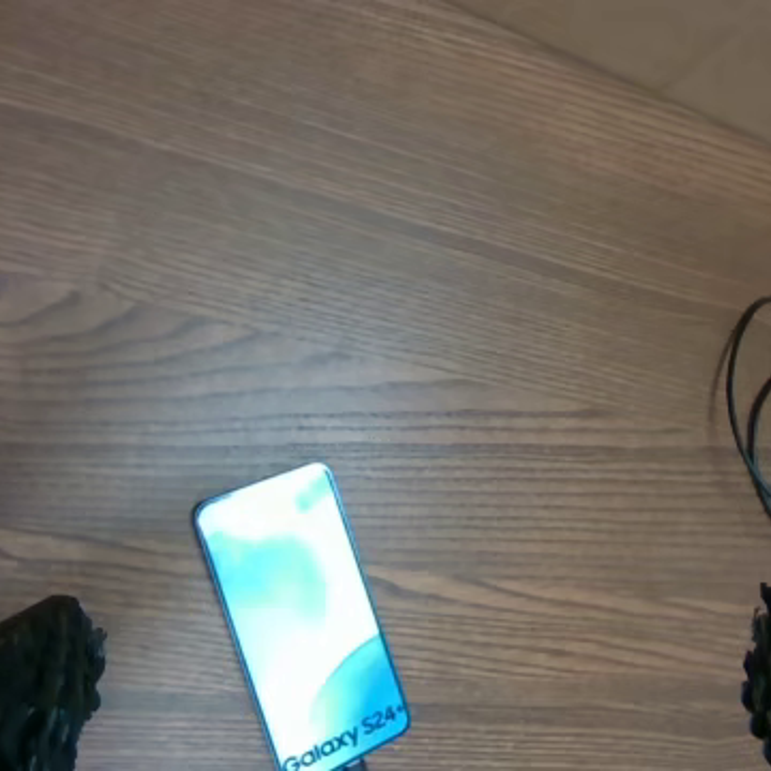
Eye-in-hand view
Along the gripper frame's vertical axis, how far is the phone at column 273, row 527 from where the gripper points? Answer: Down by 15.9 cm.
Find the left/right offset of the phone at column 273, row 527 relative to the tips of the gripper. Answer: Left by 8.4 cm.
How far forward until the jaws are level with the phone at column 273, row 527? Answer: 22.9 cm.
